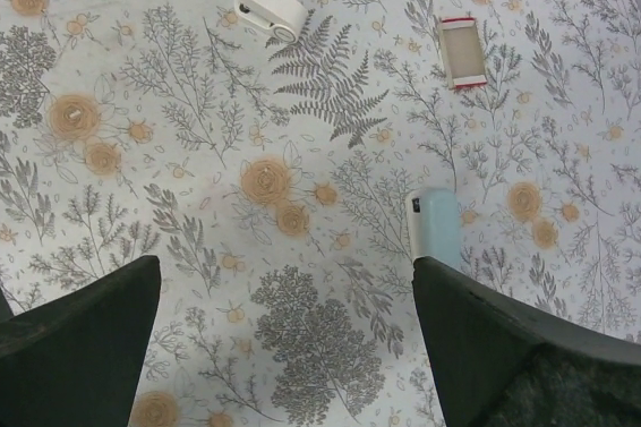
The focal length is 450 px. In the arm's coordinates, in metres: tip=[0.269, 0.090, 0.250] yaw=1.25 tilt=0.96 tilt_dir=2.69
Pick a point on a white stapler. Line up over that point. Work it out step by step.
White stapler: pixel (265, 9)
Spot straight below the gripper: (237, 254)
Error right in the image ≈ 0.019 m
Error up in the image ≈ 0.206 m
Image right, in the arm's axes = (cos(yaw), sin(yaw)) = (cos(1.25), sin(1.25)) = (0.315, 0.949)
Image up, in the arm's axes = (-sin(yaw), cos(yaw)) = (-0.949, 0.315)
Move = error right × image right + error up × image up = 0.019 × (0.315, 0.949) + 0.206 × (-0.949, 0.315) = (-0.190, 0.083) m
Goal = tip + move = (0.269, 0.090) + (-0.190, 0.083) = (0.079, 0.173) m
Distance to move = √((-0.190)² + 0.083²) = 0.207 m
Already lined up (within 0.02 m)? 0.207 ≥ 0.02, so no
